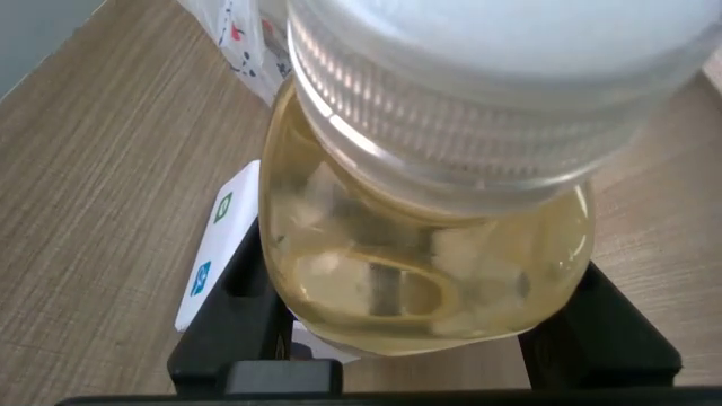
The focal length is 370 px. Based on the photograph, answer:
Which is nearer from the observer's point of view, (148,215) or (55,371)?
(55,371)

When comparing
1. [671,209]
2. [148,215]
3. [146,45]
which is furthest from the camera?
[671,209]

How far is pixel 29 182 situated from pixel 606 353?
23.8cm

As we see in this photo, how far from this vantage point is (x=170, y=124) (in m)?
0.24

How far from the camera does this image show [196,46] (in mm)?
282

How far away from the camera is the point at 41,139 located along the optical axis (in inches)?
7.48

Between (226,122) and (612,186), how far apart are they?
0.40m

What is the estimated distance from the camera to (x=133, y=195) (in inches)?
8.14

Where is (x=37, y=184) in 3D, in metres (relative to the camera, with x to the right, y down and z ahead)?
(-0.160, -0.008, 0.181)

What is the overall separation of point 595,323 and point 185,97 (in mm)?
266

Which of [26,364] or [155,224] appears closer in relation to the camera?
[26,364]

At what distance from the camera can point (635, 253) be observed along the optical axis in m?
0.36

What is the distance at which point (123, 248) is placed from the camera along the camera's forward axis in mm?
192

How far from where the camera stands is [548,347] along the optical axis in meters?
0.08

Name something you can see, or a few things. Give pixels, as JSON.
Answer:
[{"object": "bottle", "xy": [429, 237]}, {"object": "scanner", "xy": [220, 265]}]

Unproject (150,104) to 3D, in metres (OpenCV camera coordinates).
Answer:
(-0.136, -0.063, 0.237)

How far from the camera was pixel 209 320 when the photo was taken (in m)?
0.07
